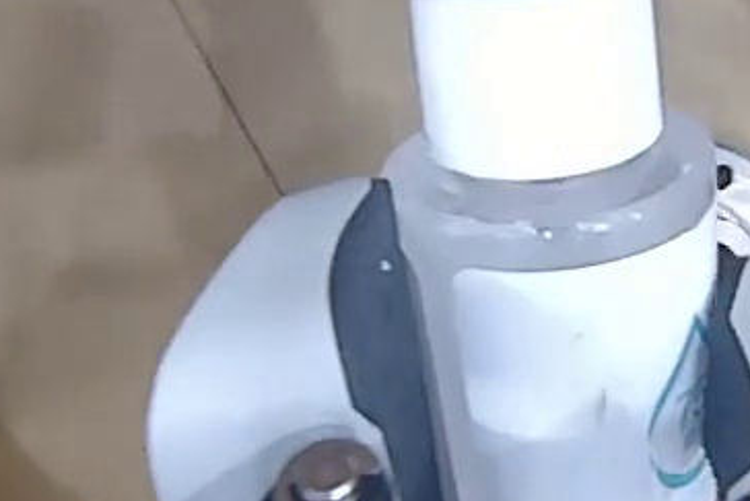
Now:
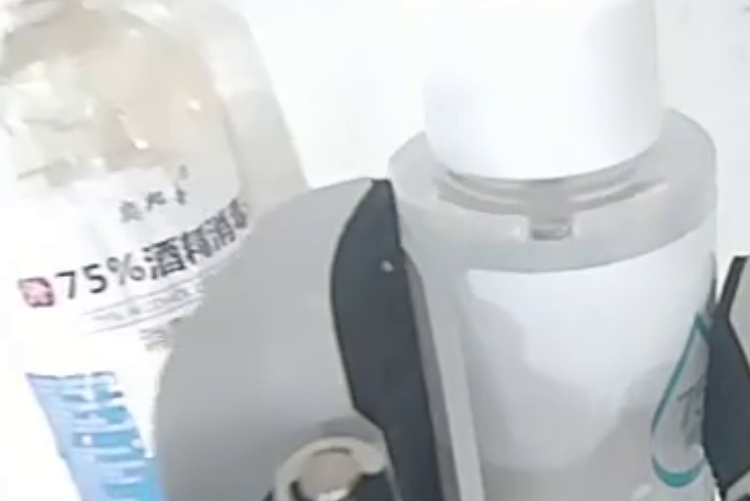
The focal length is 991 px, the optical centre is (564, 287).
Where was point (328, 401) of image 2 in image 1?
moved
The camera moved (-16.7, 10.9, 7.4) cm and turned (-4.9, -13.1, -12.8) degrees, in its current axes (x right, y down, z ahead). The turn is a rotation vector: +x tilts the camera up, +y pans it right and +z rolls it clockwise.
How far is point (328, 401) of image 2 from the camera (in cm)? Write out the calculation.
Match in image 1: it moved, so can't triangulate
Depth by eye ≈ 10.1 cm
